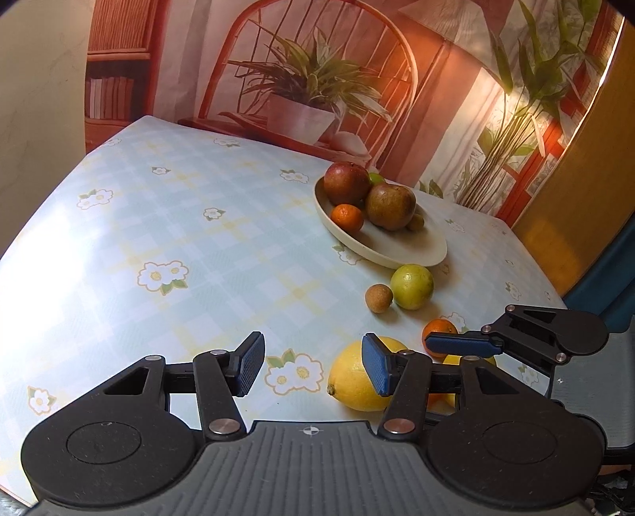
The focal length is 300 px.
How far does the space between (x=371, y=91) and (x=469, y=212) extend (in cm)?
31.9

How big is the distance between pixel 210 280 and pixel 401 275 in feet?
0.550

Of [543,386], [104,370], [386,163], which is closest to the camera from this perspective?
[104,370]

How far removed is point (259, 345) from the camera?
119 millimetres

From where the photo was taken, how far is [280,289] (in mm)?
242

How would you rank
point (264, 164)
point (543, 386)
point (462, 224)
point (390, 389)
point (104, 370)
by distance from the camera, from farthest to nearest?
1. point (462, 224)
2. point (264, 164)
3. point (543, 386)
4. point (104, 370)
5. point (390, 389)

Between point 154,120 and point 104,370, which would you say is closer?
point 104,370

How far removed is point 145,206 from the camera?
0.259 meters

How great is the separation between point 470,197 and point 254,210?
0.588 m

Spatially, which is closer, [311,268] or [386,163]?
[311,268]

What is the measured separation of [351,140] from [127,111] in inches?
18.65

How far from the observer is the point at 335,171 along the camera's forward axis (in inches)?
13.09

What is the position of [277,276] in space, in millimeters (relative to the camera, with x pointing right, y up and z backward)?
(-30, -10, -252)

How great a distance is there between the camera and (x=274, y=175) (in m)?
0.379

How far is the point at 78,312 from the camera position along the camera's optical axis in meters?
0.160

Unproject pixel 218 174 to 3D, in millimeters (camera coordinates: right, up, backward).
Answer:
(-116, 111, -339)

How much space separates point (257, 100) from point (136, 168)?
29.6cm

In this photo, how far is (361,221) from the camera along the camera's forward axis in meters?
0.308

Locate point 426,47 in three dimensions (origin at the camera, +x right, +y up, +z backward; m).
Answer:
(0.214, 0.407, -0.409)

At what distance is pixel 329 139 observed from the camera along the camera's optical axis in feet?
1.811

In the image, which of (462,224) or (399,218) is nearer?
(399,218)

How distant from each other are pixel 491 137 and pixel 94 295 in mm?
752

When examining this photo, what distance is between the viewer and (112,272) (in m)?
0.194
